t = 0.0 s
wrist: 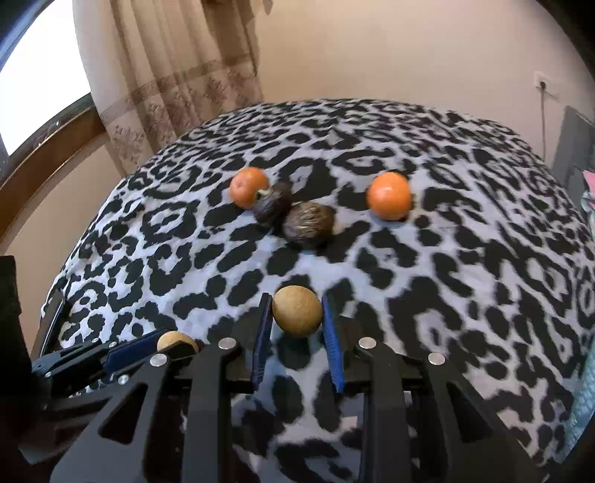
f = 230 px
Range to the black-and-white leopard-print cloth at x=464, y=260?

Depth: 140 mm.

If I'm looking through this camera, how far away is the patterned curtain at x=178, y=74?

The camera is 576 mm from the patterned curtain at x=178, y=74.

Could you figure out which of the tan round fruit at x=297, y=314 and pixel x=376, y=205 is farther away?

The farther one is pixel x=376, y=205.

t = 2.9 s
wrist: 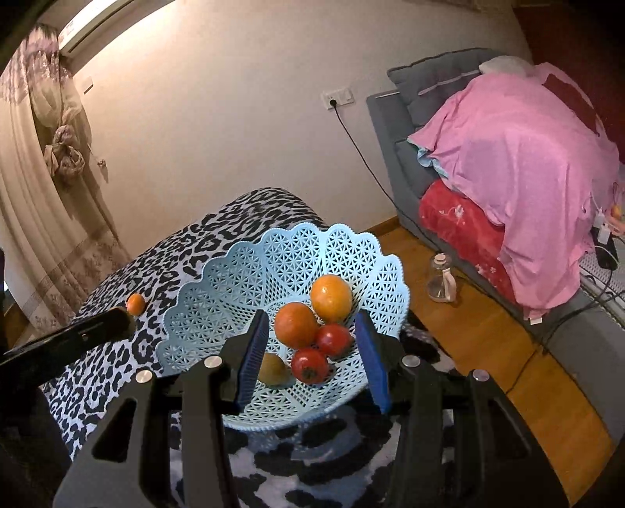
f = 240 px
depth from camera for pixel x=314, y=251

Somewhere near 267 mm.

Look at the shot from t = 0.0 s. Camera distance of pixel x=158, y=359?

Roughly 63 mm.

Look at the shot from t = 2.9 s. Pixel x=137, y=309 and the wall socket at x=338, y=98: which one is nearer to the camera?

Pixel x=137, y=309, by the look of it.

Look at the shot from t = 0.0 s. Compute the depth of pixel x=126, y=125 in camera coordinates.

Estimated at 478 mm.

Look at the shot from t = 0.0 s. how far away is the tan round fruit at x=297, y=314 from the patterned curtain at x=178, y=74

About 897 mm, straight-line.

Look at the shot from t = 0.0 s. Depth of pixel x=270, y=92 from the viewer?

Close to 1063 mm.

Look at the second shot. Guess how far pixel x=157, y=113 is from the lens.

It's roughly 938 mm from the lens.

